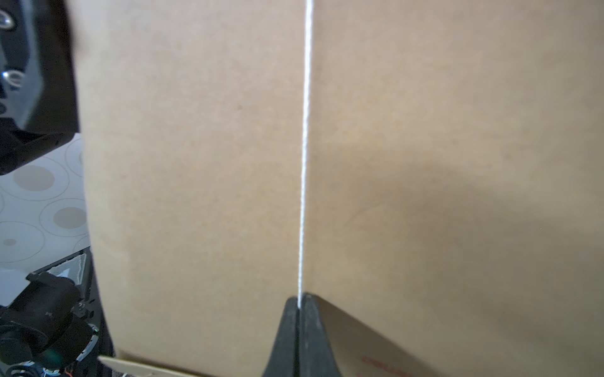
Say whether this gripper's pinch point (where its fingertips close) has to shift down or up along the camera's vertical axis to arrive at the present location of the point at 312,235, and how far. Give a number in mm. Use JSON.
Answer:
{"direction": "up", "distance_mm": 34}

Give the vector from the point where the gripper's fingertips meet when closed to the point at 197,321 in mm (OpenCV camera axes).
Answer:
(-51, 10, 6)

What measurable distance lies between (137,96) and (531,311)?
6.02 inches

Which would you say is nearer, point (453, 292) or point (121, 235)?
point (453, 292)

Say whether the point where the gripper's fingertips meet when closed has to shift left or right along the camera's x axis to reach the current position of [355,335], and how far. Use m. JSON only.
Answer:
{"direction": "right", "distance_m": 0.021}

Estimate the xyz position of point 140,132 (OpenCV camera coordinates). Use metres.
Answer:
(-0.061, -0.020, 0.080)

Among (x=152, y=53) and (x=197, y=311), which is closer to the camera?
(x=152, y=53)

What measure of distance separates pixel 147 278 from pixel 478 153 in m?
0.14

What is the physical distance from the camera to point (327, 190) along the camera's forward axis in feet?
0.24

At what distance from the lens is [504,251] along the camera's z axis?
0.07 meters

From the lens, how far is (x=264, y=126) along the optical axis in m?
0.07

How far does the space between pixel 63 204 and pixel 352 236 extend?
74.6cm

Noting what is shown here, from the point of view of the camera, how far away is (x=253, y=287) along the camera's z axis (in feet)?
0.30

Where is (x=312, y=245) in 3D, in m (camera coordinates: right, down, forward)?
(0.004, 0.021, 0.080)

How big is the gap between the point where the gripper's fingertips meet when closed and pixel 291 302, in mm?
12

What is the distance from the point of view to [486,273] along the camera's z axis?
0.07 metres

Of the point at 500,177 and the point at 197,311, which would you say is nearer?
the point at 500,177

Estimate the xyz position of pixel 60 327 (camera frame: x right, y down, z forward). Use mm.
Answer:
(-357, 194, 312)

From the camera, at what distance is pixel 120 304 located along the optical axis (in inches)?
4.26

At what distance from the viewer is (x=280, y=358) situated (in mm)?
63

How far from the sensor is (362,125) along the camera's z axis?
0.206 ft

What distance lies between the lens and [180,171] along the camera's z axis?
0.272 feet

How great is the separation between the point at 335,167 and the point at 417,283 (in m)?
0.05

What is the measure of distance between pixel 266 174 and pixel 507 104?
71 millimetres

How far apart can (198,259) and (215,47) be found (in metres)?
0.08
